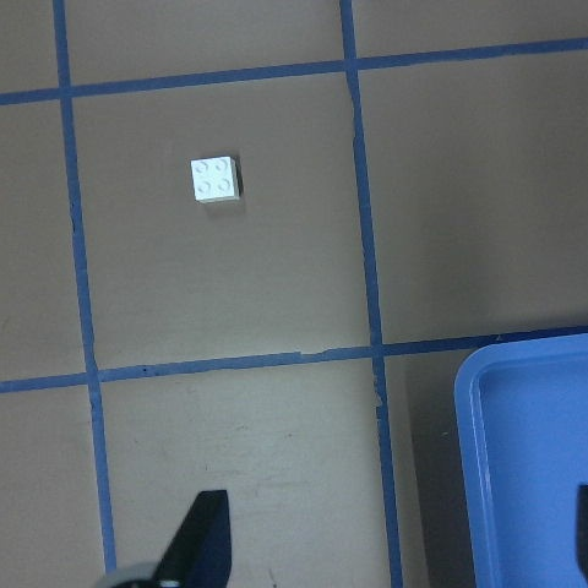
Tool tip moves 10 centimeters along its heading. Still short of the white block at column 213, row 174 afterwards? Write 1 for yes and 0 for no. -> 1
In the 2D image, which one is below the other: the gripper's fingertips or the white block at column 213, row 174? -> In the 2D image, the gripper's fingertips are below the white block at column 213, row 174.
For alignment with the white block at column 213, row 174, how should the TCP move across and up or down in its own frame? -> Shift 128 millimeters left and 121 millimeters up.
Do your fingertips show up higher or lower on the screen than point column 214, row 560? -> In the 2D image, the fingertips appear higher than point column 214, row 560.
